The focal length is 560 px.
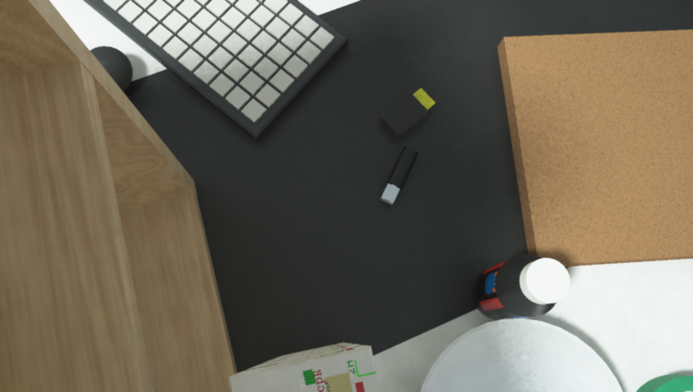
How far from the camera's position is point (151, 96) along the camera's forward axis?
51.5 cm

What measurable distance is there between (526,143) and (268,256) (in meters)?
0.249

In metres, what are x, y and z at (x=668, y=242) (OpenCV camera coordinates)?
(0.277, 0.040, 0.480)

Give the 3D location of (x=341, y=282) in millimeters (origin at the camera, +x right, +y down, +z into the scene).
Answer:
(-5, 75, 480)

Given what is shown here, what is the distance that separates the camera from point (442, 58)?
0.538 metres

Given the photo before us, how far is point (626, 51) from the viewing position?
0.525 meters

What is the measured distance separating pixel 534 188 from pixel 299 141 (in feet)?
0.696

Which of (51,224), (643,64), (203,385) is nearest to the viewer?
(51,224)

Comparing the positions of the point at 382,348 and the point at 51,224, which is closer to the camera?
the point at 51,224

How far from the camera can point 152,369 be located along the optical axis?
1.450 ft

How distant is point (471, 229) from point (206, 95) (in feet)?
0.874

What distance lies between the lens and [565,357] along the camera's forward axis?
17.59 inches

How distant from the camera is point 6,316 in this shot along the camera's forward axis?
22.6cm

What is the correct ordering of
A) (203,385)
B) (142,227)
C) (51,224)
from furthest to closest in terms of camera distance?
(142,227) → (203,385) → (51,224)

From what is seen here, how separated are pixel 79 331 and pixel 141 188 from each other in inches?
8.85

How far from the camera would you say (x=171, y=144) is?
0.505m

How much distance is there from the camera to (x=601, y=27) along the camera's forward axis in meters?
0.554

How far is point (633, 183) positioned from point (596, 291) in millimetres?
101

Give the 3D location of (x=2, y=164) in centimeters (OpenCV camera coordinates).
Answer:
(-14.8, -1.4, 24.1)

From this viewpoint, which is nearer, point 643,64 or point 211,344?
point 211,344

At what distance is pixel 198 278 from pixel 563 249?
0.307m

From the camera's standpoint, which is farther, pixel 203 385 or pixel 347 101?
pixel 347 101

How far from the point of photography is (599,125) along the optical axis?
1.655 ft
